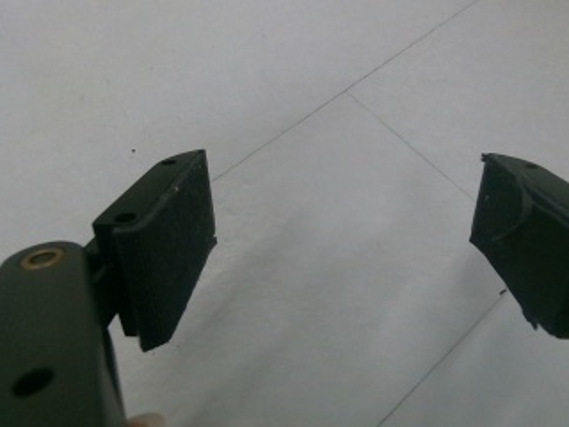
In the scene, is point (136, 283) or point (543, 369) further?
point (543, 369)

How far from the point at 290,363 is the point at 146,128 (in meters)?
0.10

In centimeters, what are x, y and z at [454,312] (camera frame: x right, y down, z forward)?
(5.2, 3.0, 11.4)

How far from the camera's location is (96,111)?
16.1 centimetres

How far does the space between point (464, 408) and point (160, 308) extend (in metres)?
0.09

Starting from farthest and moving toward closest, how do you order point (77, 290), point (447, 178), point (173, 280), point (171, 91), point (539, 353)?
point (171, 91), point (447, 178), point (539, 353), point (173, 280), point (77, 290)

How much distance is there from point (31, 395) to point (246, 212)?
0.09m

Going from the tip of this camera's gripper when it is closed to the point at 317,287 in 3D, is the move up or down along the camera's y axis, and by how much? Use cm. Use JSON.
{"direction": "down", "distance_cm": 2.8}

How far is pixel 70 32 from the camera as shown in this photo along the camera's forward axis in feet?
0.60

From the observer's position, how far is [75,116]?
0.16 meters

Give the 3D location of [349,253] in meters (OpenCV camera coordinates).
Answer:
(0.021, 0.013, 0.125)

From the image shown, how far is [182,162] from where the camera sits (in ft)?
0.32

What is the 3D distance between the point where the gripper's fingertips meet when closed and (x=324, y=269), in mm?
28

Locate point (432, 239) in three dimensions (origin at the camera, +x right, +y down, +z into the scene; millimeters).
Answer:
(49, 9, 125)

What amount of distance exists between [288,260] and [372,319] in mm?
32

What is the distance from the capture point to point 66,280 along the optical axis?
0.224 feet

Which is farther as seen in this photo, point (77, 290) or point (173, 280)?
point (173, 280)

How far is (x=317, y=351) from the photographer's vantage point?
0.11m

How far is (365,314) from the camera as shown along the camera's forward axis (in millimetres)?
116

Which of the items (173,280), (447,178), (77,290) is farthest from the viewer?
(447,178)

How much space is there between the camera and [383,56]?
162 millimetres

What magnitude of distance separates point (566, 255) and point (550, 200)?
1.2cm

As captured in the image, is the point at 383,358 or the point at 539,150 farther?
the point at 539,150

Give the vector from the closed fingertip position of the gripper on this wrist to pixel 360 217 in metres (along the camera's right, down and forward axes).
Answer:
(0.012, 0.006, 0.024)

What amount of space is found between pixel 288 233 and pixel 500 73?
0.367ft

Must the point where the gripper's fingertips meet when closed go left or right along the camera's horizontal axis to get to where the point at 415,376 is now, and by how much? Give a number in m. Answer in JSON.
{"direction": "right", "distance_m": 0.023}

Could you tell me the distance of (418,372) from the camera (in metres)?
0.11
